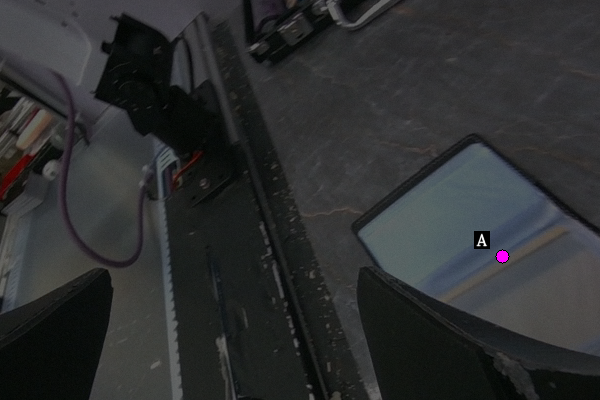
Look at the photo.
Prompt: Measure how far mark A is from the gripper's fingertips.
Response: 16.8 cm

